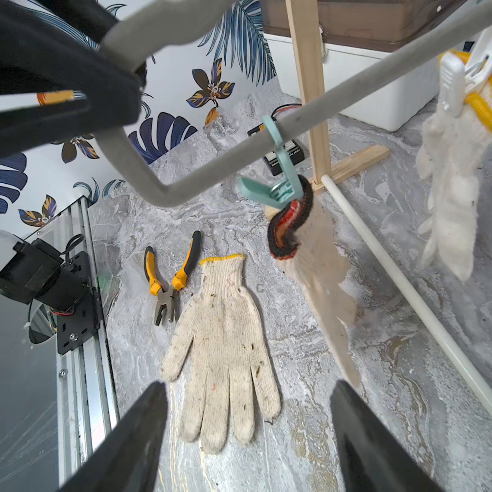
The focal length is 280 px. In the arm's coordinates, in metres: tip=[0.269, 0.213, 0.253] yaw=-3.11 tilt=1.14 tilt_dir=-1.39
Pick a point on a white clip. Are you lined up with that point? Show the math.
White clip: at (463, 79)
Where the gripper would land if it went straight down: (320, 444)
Gap right in the picture ≈ 0.156 m
Gap up in the picture ≈ 0.205 m
Picture right, in the arm's axes = (cos(yaw), sin(yaw)) = (cos(-3.11), sin(-3.11)) = (-1.000, -0.032)
Picture up, in the arm's axes = (-sin(yaw), cos(yaw)) = (0.032, -1.000)
Move = gap right × picture right + gap up × picture up = 0.156 × (-1.000, -0.032) + 0.205 × (0.032, -1.000) = (-0.149, -0.210) m
Goal = tip + move = (0.269, 0.213) + (-0.149, -0.210) = (0.120, 0.003) m
Distance to move = √((-0.149)² + (-0.210)²) = 0.257 m
Lined up (within 0.02 m)? 0.257 ≥ 0.02, so no
